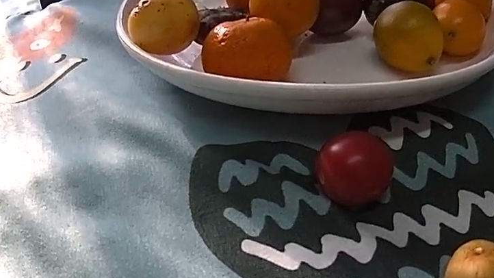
Q1. To get to the red fruit near column 352, row 169 in this view, which way must the yellowish fruit near column 162, row 23 slide, left or right?
A1. Right.

Q2. if the fingers only open to 3 inches, is the red fruit near column 352, row 169 narrow enough for them? Answer yes or no.
A2. Yes.

Q3. Up or down in the image: which way must the yellowish fruit near column 162, row 23 move to reach the red fruit near column 352, row 169?
A3. Down.

